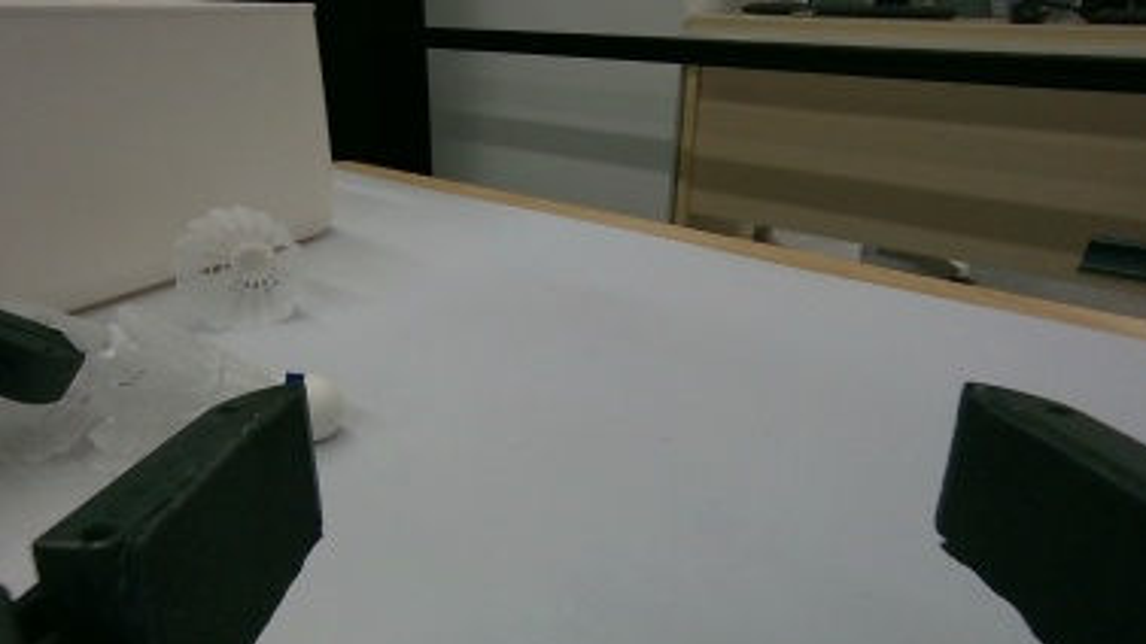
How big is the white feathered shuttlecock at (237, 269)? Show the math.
Actual span ≈ 6.1 cm
Edges: (237, 208), (237, 326)
Span in the image = 326 - 208 = 118 px
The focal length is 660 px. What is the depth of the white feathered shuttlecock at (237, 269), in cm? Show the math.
Depth = focal length × actual span / span in the image = 660 × 6.1 / 118 = 34.1 cm
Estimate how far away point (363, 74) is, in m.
1.421
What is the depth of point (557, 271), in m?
0.418
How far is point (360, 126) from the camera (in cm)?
145.5
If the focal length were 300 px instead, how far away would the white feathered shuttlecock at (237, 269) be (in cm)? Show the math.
Depth = focal length × actual span / span in the image = 300 × 6.1 / 118 = 15.5 cm
